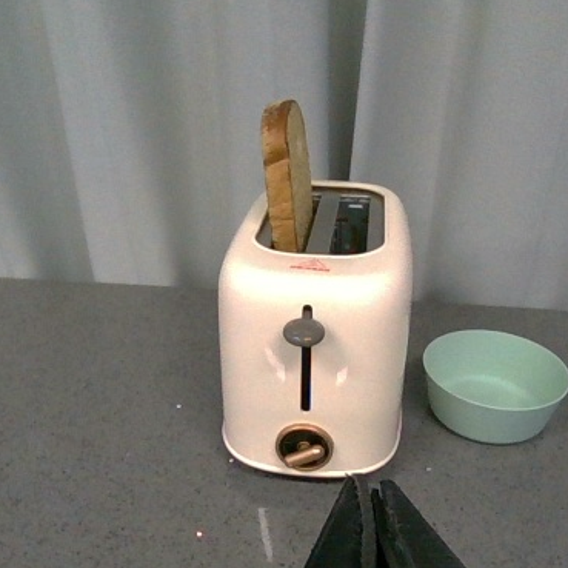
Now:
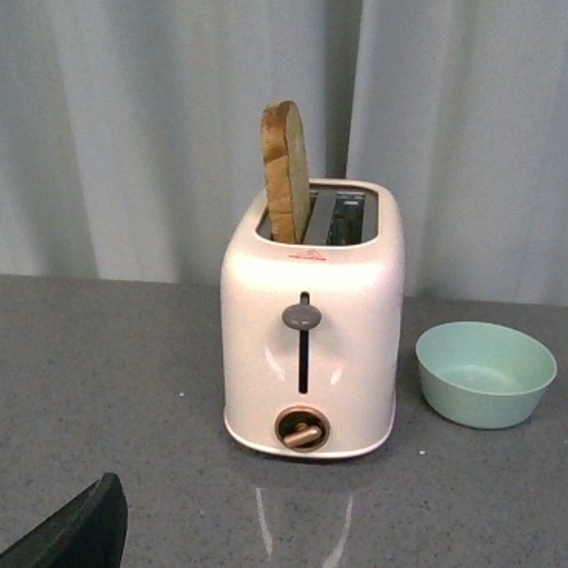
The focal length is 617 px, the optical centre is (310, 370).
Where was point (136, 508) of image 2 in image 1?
[129, 531]
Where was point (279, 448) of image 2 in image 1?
[280, 467]
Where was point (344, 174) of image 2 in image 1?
[347, 175]
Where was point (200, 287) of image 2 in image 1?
[198, 290]
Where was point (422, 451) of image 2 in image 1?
[430, 468]
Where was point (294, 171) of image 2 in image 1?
[296, 174]
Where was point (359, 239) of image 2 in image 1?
[364, 246]
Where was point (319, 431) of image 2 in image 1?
[322, 450]
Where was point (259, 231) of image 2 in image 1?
[259, 238]
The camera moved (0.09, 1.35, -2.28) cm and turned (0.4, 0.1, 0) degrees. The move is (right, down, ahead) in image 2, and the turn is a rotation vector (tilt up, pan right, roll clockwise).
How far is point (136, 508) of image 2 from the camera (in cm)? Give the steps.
Match in image 1: (129, 531)
Lens distortion: small
With the camera's turn undone = (129, 531) rotated by (-0.4, -0.1, 0) degrees = (127, 536)
Shift in y = 536 - 508 = 28 px
Pixels from centre = 536 - 370 = 166 px
Depth = (focal length * move down - pixels from centre * move ahead) / shift = (617 * 1.35 - 166 * (-2.28)) / 28 = (832.95 - (-378.48)) / 28 = 1211.43 / 28 = 43.3 cm
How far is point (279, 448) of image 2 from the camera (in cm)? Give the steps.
Match in image 1: (280, 467)
Lens distortion: small
With the camera's turn undone = (280, 467) rotated by (-0.4, -0.1, 0) degrees = (279, 471)
Shift in y = 471 - 448 = 23 px
Pixels from centre = 471 - 370 = 101 px
Depth = (focal length * move down - pixels from centre * move ahead) / shift = (617 * 1.35 - 101 * (-2.28)) / 23 = (832.95 - (-230.28)) / 23 = 1063.23 / 23 = 46.2 cm
